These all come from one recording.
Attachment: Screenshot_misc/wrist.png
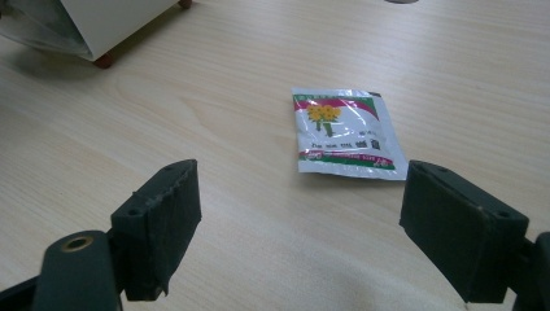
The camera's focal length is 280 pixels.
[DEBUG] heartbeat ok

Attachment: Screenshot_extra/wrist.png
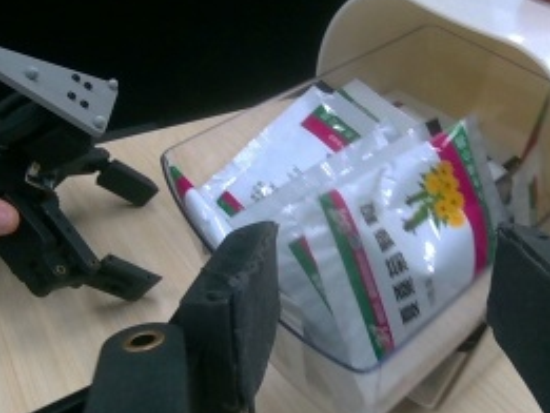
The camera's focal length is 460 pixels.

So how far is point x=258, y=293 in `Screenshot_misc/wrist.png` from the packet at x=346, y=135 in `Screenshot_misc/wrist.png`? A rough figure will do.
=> Approx. 11 centimetres.
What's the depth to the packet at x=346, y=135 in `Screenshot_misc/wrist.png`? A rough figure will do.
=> Approx. 18 centimetres.
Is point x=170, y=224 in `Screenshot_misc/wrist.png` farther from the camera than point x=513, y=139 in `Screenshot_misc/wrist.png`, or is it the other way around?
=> Point x=513, y=139 in `Screenshot_misc/wrist.png`.
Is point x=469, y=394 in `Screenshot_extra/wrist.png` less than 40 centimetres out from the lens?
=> Yes.
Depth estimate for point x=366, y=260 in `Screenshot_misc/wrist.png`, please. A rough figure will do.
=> Approx. 14 centimetres.
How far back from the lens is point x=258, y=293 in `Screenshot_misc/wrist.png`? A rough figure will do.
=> Approx. 13 centimetres.
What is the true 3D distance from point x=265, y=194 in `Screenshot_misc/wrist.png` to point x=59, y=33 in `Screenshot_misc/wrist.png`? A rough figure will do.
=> Approx. 20 centimetres.
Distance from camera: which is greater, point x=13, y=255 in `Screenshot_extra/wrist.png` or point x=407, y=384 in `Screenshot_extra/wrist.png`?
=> Point x=13, y=255 in `Screenshot_extra/wrist.png`.
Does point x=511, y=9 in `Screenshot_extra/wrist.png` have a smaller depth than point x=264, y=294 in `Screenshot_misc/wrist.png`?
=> No.
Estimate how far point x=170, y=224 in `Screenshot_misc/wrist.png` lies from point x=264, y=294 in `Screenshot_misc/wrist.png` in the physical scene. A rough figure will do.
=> Approx. 8 centimetres.
